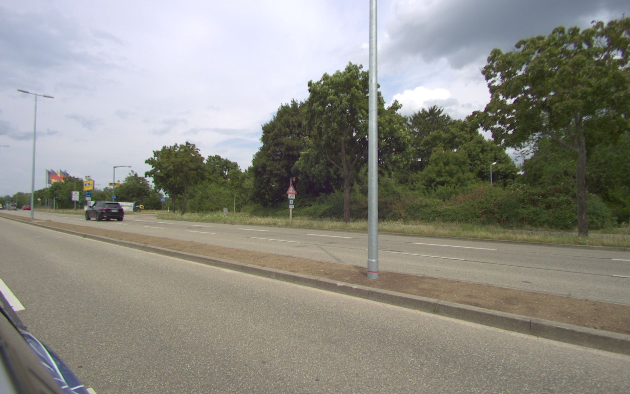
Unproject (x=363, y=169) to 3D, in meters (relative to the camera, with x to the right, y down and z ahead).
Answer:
(4.11, -1.95, 25.29)

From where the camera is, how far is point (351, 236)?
17.7 meters

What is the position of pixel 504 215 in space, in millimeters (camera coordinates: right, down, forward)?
(12141, 1189, 20444)

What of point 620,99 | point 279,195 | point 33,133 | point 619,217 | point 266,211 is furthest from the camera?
point 279,195

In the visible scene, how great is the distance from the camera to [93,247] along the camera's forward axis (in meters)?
11.5

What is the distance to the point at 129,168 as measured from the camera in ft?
183

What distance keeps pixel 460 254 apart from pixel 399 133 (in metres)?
11.5

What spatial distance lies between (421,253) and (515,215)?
13.8 meters

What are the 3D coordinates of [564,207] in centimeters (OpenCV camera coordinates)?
(1461, 61, 1881)

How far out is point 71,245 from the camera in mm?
12222

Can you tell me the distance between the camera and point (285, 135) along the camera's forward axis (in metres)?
33.4

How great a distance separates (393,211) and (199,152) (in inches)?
984

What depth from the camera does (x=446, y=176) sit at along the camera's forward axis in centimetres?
3556

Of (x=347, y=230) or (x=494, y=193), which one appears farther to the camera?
(x=494, y=193)

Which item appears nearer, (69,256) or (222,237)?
(69,256)

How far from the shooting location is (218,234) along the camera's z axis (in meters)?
17.1

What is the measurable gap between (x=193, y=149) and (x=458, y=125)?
3443cm

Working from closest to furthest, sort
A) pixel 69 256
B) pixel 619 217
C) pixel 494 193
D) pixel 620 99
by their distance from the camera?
1. pixel 69 256
2. pixel 620 99
3. pixel 619 217
4. pixel 494 193

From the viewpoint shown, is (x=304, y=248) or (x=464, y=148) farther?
(x=464, y=148)

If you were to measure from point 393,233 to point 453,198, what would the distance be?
11.0 m

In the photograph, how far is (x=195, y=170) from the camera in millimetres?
40304

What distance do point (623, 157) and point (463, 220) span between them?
29.5 ft

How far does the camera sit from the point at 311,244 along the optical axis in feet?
40.9
